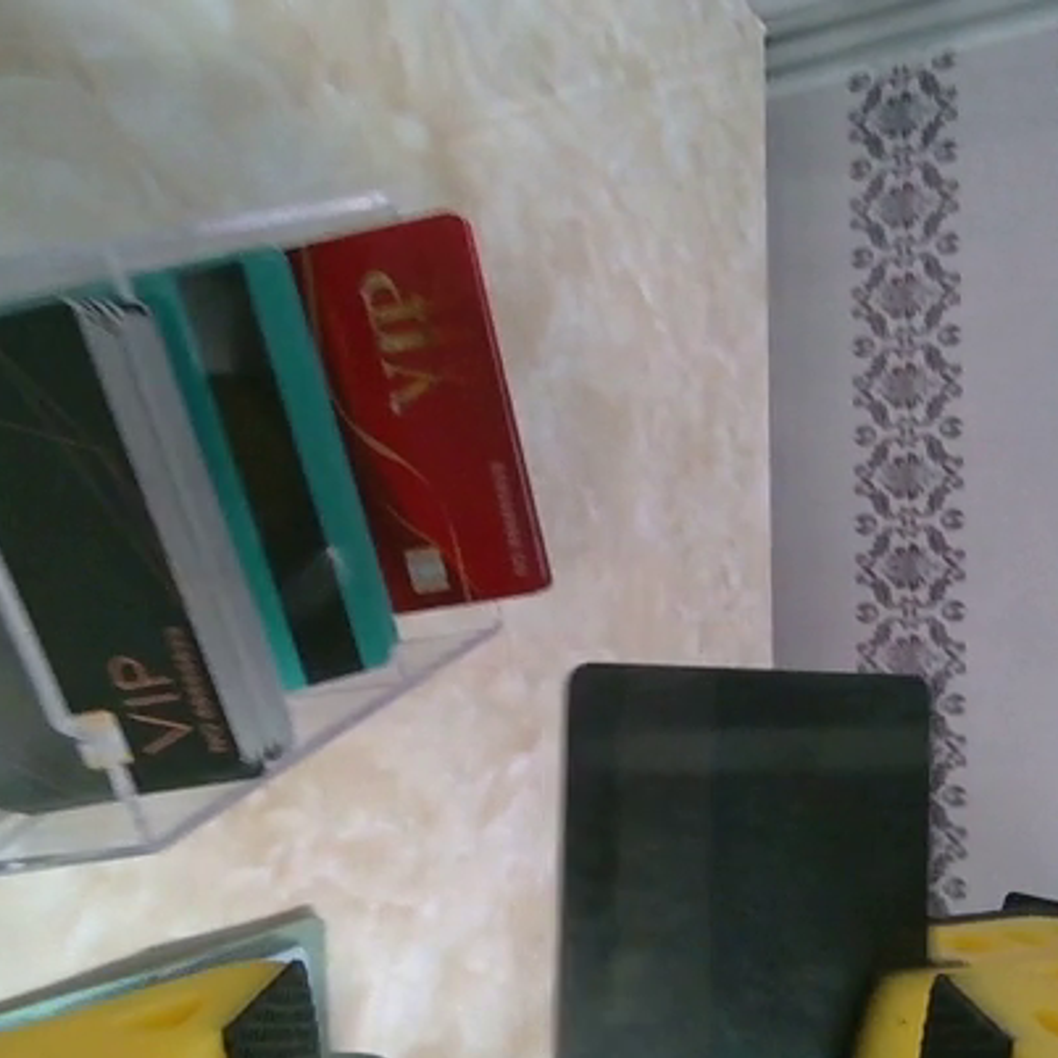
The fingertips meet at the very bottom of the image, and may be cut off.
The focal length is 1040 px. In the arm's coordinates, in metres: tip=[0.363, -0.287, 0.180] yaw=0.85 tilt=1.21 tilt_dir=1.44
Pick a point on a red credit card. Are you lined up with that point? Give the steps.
Red credit card: pixel (398, 301)
Where the gripper would land, going straight down: left of the image
Error right in the image ≈ 0.088 m
Error up in the image ≈ 0.117 m
Image right, in the arm's axes = (cos(yaw), sin(yaw)) = (cos(0.85), sin(0.85)) = (0.660, 0.751)
Image up, in the arm's axes = (-sin(yaw), cos(yaw)) = (-0.751, 0.660)
Move = error right × image right + error up × image up = 0.088 × (0.660, 0.751) + 0.117 × (-0.751, 0.660) = (-0.030, 0.143) m
Goal = tip + move = (0.363, -0.287) + (-0.030, 0.143) = (0.333, -0.144) m
Distance to move = √((-0.030)² + 0.143²) = 0.146 m
Lined up (within 0.02 m)? 0.146 ≥ 0.02, so no
